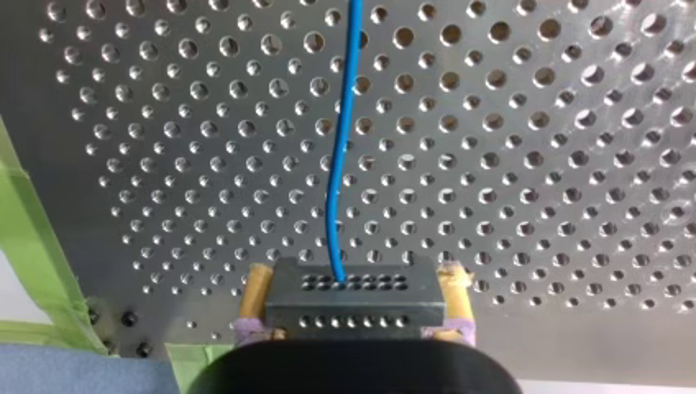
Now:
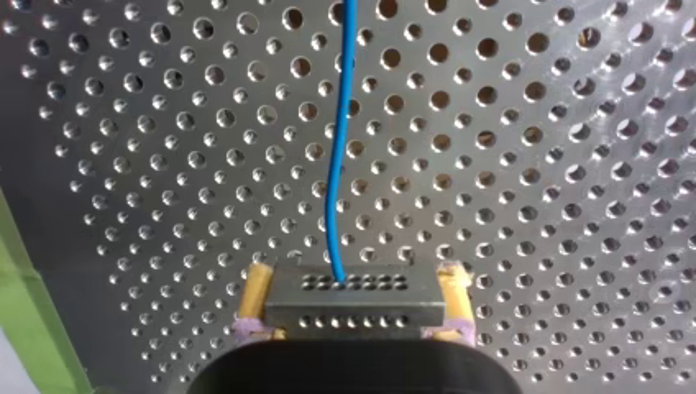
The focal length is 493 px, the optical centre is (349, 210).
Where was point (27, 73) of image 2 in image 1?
out of view
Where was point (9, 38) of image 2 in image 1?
out of view
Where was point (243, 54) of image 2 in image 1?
out of view
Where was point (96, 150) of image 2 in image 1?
[82, 36]
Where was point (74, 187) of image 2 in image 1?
[61, 78]
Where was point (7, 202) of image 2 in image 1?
out of view
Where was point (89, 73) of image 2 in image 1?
out of view
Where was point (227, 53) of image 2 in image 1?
out of view
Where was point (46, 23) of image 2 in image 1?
out of view
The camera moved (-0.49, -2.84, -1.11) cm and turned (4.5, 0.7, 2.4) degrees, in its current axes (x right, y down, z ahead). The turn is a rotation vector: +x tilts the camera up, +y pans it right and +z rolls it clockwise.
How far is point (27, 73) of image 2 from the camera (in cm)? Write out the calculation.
In image 1: out of view, so can't triangulate
Depth by eye: about 23.3 cm
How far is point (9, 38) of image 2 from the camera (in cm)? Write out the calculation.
In image 1: out of view, so can't triangulate
Depth by eye: about 22.5 cm
